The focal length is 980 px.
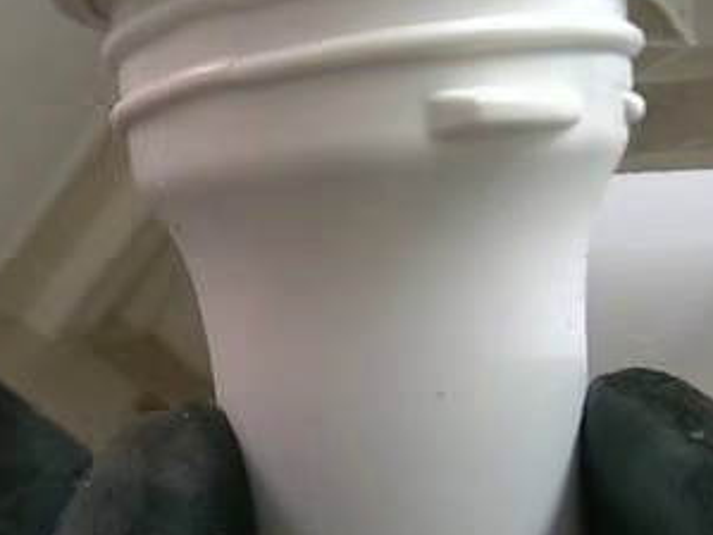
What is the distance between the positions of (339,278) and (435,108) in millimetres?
15

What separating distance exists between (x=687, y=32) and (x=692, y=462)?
0.042 metres

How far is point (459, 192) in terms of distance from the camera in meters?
0.070

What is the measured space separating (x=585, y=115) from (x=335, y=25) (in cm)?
2.0

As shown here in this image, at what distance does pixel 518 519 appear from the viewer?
0.081 m

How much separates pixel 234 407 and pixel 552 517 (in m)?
0.030

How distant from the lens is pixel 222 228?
7.7 cm

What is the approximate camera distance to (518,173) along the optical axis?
0.071m

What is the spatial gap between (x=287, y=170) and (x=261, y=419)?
0.024 m

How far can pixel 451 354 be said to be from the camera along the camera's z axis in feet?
0.253

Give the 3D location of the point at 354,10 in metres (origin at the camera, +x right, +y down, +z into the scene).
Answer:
(0.000, -0.017, 0.067)

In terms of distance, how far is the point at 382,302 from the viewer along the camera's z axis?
0.075 meters

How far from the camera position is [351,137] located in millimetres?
68

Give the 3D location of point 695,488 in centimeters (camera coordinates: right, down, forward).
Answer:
(2.5, 1.6, 7.1)

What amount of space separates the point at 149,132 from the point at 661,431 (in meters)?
0.048

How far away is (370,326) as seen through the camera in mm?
76

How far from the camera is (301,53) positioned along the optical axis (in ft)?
0.220

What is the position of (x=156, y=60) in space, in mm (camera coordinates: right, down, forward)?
(-15, -15, 74)
